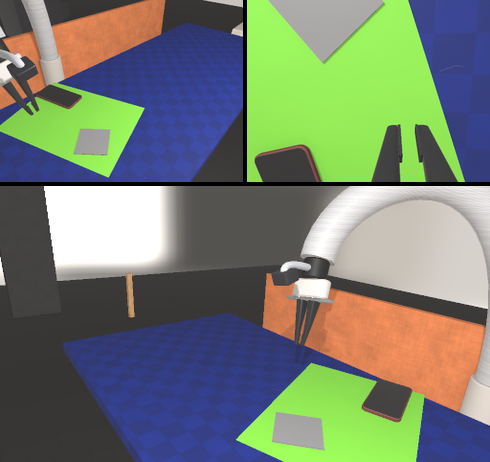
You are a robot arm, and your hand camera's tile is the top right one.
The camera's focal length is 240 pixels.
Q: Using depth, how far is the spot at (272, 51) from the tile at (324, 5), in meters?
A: Straight line: 0.076 meters.
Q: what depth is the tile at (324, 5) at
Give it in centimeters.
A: Somewhere near 24.3 centimeters.
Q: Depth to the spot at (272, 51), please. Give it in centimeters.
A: Roughly 26.7 centimeters from the viewpoint.
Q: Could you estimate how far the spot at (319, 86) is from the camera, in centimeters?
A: It's 26.2 centimeters away.
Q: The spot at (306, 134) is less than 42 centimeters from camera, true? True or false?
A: True.
